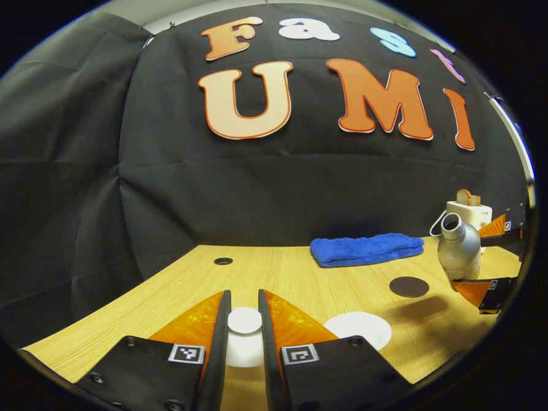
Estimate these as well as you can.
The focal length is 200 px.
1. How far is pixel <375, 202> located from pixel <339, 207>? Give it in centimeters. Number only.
12.5
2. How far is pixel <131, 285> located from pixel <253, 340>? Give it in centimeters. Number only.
70.8
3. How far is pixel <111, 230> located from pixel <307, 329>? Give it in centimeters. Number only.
65.9
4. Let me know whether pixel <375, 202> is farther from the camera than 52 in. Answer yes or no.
no
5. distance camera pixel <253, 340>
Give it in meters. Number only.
0.080
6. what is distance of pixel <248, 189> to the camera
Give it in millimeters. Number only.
612
